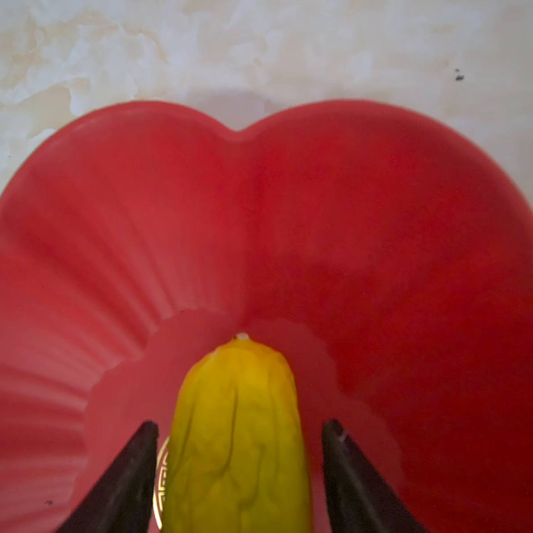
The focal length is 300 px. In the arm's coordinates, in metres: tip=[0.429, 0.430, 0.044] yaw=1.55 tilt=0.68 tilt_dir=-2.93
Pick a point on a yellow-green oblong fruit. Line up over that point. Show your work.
Yellow-green oblong fruit: pixel (237, 482)
Going straight down, the gripper lands at: (233, 438)
Error right in the image ~ 0.005 m
Error up in the image ~ -0.003 m
Image right, in the arm's axes = (cos(yaw), sin(yaw)) = (cos(1.55), sin(1.55)) = (0.021, 1.000)
Image up, in the arm's axes = (-sin(yaw), cos(yaw)) = (-1.000, 0.021)
Move = error right * image right + error up * image up = 0.005 * (0.021, 1.000) + (-0.003) * (-1.000, 0.021) = (0.003, 0.005) m
New position = tip + move = (0.429, 0.430) + (0.003, 0.005) = (0.432, 0.435) m
Distance to move = sqrt(0.003**2 + 0.005**2) = 0.006 m
Lined up before moving (within 0.02 m)? 0.006 < 0.02, so yes
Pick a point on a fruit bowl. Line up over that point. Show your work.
Fruit bowl: pixel (332, 230)
Going straight down, the gripper lands at: (233, 438)
Error right in the image ~ 0.034 m
Error up in the image ~ 0.062 m
Image right, in the arm's axes = (cos(yaw), sin(yaw)) = (cos(1.55), sin(1.55)) = (0.021, 1.000)
Image up, in the arm's axes = (-sin(yaw), cos(yaw)) = (-1.000, 0.021)
Move = error right * image right + error up * image up = 0.034 * (0.021, 1.000) + 0.062 * (-1.000, 0.021) = (-0.061, 0.035) m
New position = tip + move = (0.429, 0.430) + (-0.061, 0.035) = (0.368, 0.465) m
Distance to move = sqrt((-0.061)**2 + 0.035**2) = 0.070 m
Lined up before moving (within 0.02 m)? 0.070 >= 0.02, so no
